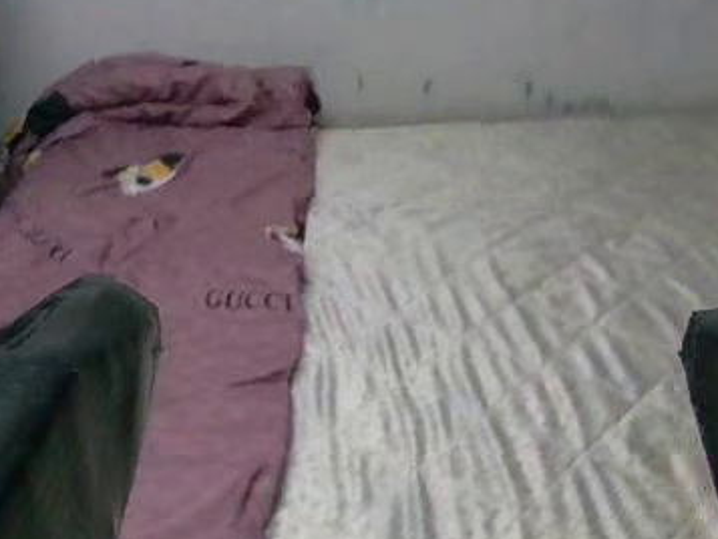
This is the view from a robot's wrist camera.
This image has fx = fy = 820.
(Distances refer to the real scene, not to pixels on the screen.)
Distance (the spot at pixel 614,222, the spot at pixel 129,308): 101 centimeters
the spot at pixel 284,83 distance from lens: 130 centimeters
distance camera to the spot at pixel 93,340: 8 centimeters
